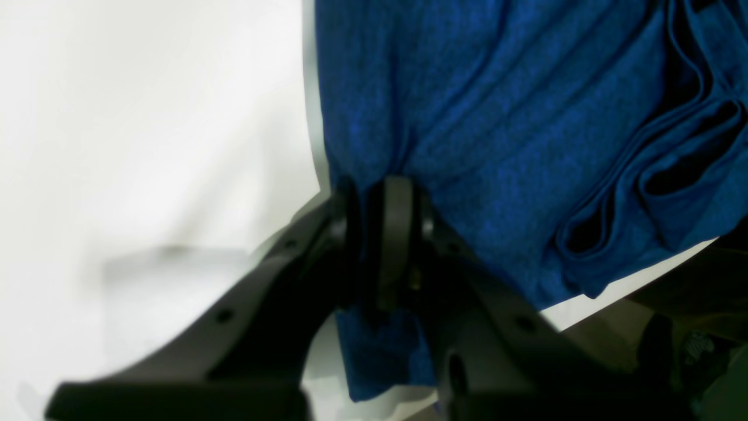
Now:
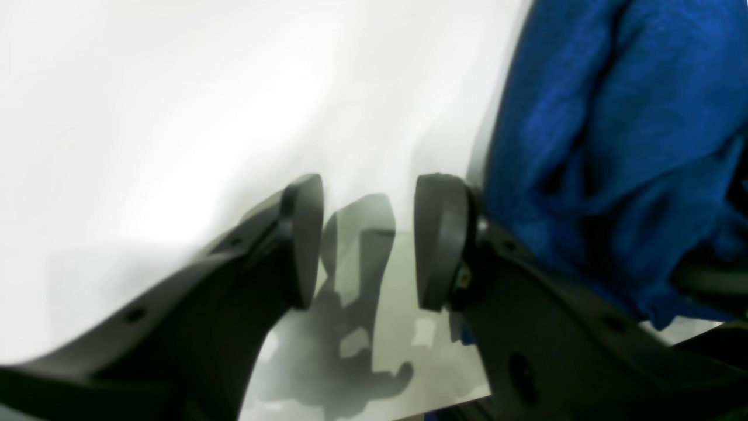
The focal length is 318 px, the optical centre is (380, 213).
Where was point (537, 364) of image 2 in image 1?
on the gripper
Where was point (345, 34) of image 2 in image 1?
[47, 63]
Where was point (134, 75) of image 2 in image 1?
out of view
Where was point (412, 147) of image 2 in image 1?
[213, 176]
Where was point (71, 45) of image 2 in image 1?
out of view
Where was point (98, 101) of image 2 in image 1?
out of view
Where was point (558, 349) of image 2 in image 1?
on the gripper
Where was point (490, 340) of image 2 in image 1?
on the gripper
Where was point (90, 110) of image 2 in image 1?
out of view
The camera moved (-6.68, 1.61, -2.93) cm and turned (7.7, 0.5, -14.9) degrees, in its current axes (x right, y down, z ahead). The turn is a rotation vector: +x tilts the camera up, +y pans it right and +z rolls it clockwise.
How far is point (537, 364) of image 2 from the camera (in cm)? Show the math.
Match in image 1: it moves with the camera, so can't triangulate
Estimated depth: about 6.7 cm
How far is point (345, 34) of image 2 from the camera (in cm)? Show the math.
Match in image 1: (47, 63)
Lens distortion: too large to triangulate
Estimated depth: about 12.0 cm
